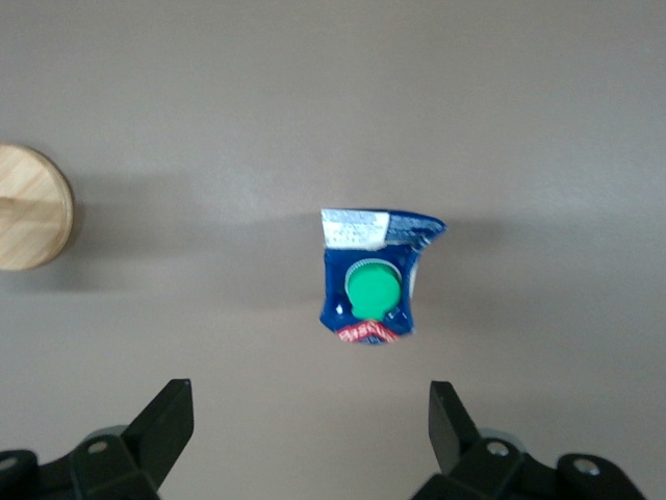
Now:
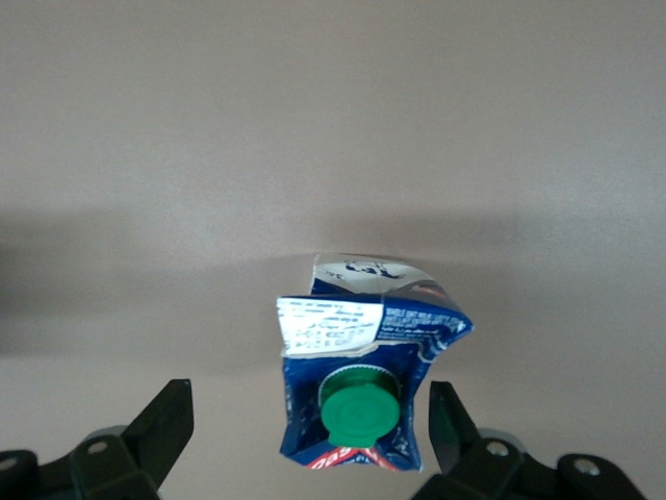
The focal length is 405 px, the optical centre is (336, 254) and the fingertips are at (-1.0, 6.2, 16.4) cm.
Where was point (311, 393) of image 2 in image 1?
[341, 276]
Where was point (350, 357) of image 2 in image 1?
[368, 251]
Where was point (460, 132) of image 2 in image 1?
[458, 113]
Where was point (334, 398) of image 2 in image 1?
[356, 280]
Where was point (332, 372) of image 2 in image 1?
[355, 262]
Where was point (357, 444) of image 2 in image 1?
[371, 316]
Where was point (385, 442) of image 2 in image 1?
[390, 314]
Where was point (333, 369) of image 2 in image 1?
[356, 260]
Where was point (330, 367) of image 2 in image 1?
[354, 258]
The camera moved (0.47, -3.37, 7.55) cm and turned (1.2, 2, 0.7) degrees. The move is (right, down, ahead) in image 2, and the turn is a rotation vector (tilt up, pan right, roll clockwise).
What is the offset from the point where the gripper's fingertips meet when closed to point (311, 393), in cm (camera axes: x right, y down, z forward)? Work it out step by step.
In image 1: (341, 276)
Lens distortion: small
With the camera's turn undone = (341, 276) rotated by (-1.2, -2, -0.7) degrees = (327, 285)
Disparity in y = 285 - 393 = -108 px
Pixels from centre = 285 - 254 = 31 px
Depth = (focal length · move down - pixels from centre · move ahead) / disparity = (405 · (-3.37) - 31 · 7.55) / (-108) = (-1364.85 - 234.05) / (-108) = -1598.9 / (-108) = 14.8 cm
Right of the camera = (x - centre x) · depth / focal length = (311 - 336) · 14.8 / 405 = -0.9 cm
Down from the camera = (y - centre y) · depth / focal length = (393 - 254) · 14.8 / 405 = 5.1 cm
From the fingertips = (right, down, depth) - fingertips = (-0.9, 5.1, 14.8) - (-1.0, 6.2, 16.4) = (0.1, -1.1, -1.6) cm
Between the fingers? maybe
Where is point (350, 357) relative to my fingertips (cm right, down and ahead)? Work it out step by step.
In image 1: (368, 251)
Lens distortion: small
With the camera's turn undone = (368, 251) rotated by (-1.2, -2, -0.7) degrees = (354, 259)
Disparity in y = 259 - 357 = -98 px
Pixels from centre = 259 - 254 = 5 px
Depth = (focal length · move down - pixels from centre · move ahead) / disparity = (405 · (-3.37) - 5 · 7.55) / (-98) = (-1364.85 - 37.75) / (-98) = -1402.6 / (-98) = 14.3 cm
Right of the camera = (x - centre x) · depth / focal length = (350 - 336) · 14.3 / 405 = 0.5 cm
Down from the camera = (y - centre y) · depth / focal length = (357 - 254) · 14.3 / 405 = 3.6 cm
From the fingertips = (right, down, depth) - fingertips = (0.5, 3.6, 14.3) - (-1.0, 6.2, 16.4) = (1.5, -2.6, -2.1) cm
Between the fingers? no
